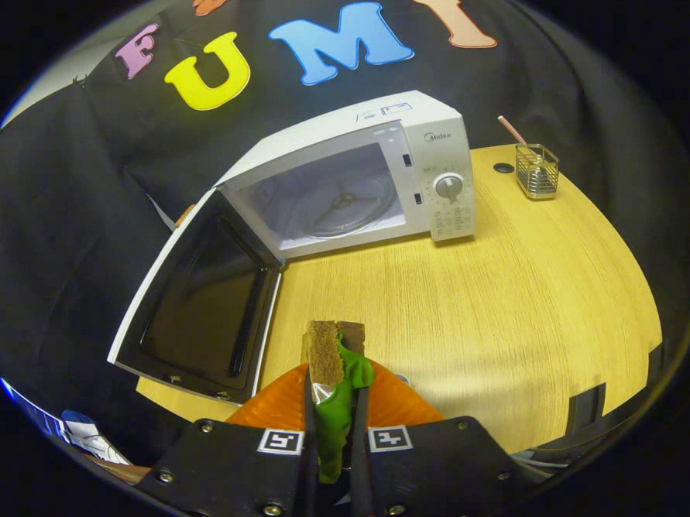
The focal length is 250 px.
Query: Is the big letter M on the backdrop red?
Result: No, the big letter M is blue.
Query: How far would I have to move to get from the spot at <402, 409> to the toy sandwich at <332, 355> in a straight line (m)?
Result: 0.046
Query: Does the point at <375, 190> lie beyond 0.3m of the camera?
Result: yes
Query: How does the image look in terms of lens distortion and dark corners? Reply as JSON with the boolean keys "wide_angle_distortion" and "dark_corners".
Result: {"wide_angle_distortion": true, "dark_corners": true}
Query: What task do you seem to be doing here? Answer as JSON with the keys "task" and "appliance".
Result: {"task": "putting food in to heat or taking it out", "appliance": "microwave"}
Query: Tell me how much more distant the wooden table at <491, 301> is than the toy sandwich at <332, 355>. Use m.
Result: 0.194
